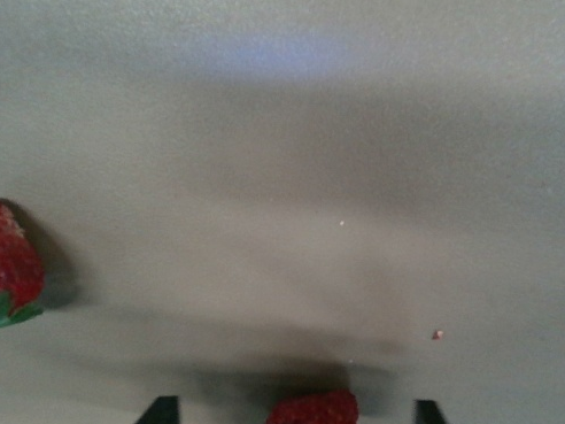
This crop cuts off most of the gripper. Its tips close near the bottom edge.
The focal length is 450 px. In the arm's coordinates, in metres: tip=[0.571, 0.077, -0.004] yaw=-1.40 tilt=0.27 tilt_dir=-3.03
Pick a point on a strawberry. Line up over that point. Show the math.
Strawberry: at (1, 271)
Spot straight below the gripper: (300, 411)
Error right in the picture ≈ -0.078 m
Error up in the picture ≈ 0.066 m
Picture right, in the arm's axes = (cos(yaw), sin(yaw)) = (cos(-1.40), sin(-1.40)) = (0.170, -0.985)
Picture up, in the arm's axes = (-sin(yaw), cos(yaw)) = (0.985, 0.170)
Move = error right · picture right + error up · picture up = -0.078 · (0.170, -0.985) + 0.066 · (0.985, 0.170) = (0.052, 0.088) m
Target = tip + move = (0.571, 0.077) + (0.052, 0.088) = (0.623, 0.165) m
Distance to move = √(0.052² + 0.088²) = 0.102 m
Lined up before the move (within 0.02 m)? 0.102 ≥ 0.02, so no
